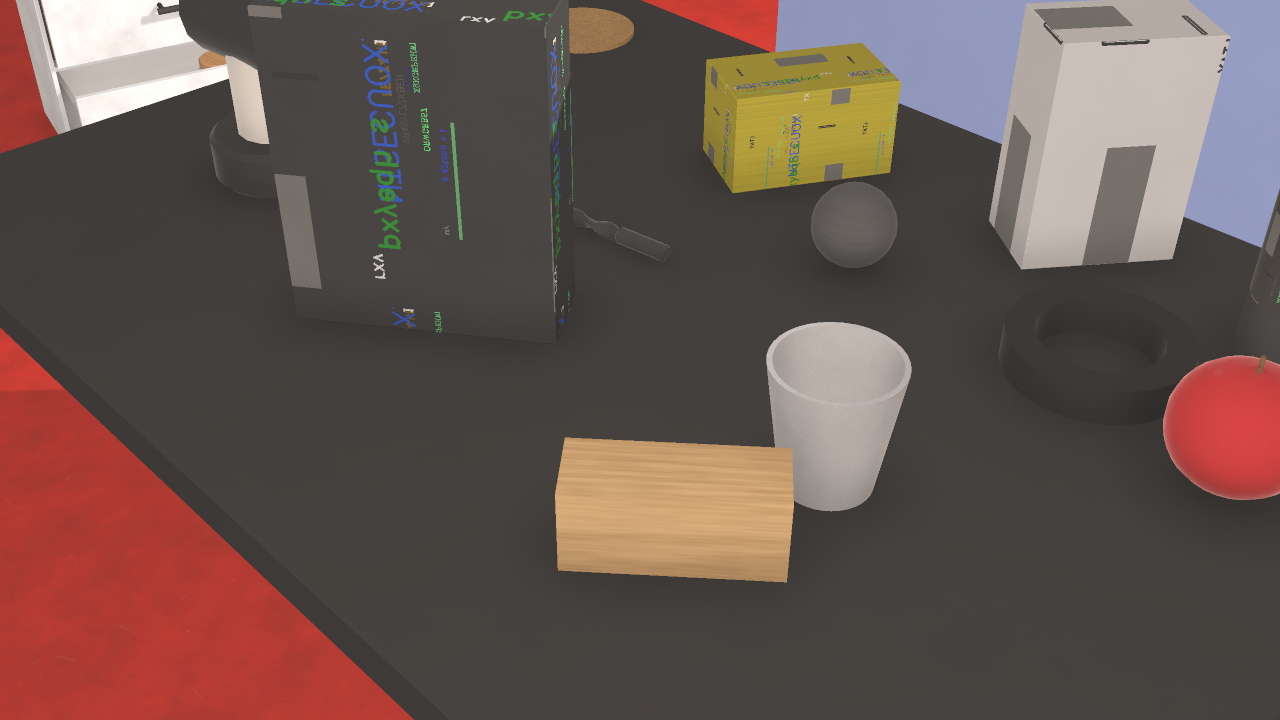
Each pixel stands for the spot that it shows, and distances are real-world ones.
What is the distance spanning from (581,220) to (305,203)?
212 mm

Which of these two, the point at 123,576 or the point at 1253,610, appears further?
the point at 123,576

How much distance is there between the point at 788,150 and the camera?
40.45 inches

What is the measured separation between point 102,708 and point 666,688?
104.0cm

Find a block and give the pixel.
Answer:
(674, 509)

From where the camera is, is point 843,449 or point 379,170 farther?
point 379,170

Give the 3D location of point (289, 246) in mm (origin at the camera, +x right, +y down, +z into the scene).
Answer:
(-214, -69, 870)

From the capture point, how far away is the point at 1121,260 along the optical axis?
960 mm

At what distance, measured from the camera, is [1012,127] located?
95.0 cm

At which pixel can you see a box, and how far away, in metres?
(1104, 130), 0.899 metres

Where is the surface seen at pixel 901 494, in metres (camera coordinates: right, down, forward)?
(0.141, 0.072, 0.768)

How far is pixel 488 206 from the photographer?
0.830m

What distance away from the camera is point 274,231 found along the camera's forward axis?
989 millimetres

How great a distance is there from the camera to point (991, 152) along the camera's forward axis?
1.092 m

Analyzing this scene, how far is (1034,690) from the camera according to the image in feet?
2.158

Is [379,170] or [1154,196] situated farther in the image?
[1154,196]

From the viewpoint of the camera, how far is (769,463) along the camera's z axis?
71.0 centimetres

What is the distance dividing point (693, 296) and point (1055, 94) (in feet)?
0.843

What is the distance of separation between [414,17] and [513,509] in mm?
270
